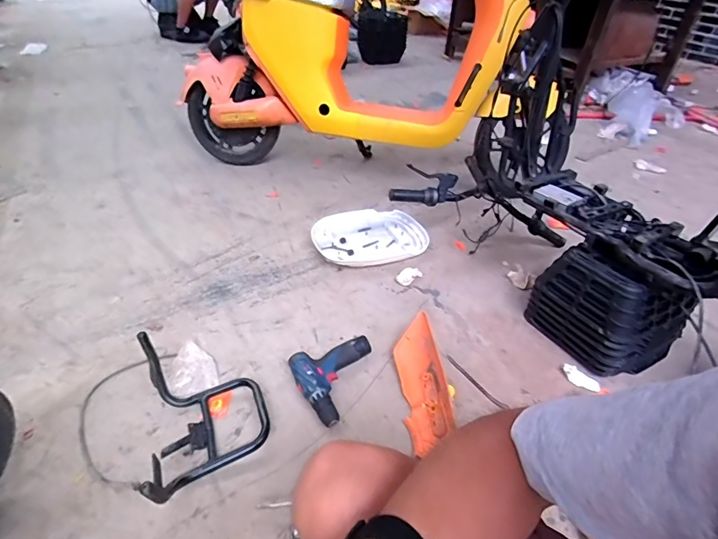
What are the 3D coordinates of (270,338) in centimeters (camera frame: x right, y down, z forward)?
(-21.4, 16.6, 103.6)

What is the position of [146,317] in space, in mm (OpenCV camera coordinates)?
(-532, 120, 1076)

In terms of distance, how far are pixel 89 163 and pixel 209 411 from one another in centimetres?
133.5

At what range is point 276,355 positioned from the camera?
0.993 metres

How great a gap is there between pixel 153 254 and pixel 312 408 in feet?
2.351

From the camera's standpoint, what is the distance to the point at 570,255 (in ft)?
3.252

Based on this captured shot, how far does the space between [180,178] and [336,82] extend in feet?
2.271

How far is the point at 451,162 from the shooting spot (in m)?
1.892

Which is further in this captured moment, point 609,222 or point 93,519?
point 609,222

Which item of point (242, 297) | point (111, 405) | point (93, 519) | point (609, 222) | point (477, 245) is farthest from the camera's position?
point (477, 245)

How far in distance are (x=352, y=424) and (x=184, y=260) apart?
71.6 cm

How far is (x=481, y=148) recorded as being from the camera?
4.810ft

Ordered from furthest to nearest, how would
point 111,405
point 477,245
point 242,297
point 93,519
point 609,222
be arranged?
1. point 477,245
2. point 242,297
3. point 609,222
4. point 111,405
5. point 93,519

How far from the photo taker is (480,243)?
1.374 meters

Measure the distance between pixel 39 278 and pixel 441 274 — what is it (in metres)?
1.109

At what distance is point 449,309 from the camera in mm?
1133

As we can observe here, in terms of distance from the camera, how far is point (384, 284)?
3.938 feet

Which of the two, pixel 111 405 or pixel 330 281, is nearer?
pixel 111 405

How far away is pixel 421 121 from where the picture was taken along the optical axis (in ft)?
5.178

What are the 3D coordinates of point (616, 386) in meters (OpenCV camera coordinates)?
(0.588, 0.268, 0.982)

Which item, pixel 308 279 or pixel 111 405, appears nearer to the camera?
pixel 111 405

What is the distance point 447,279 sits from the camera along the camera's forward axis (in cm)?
122.2
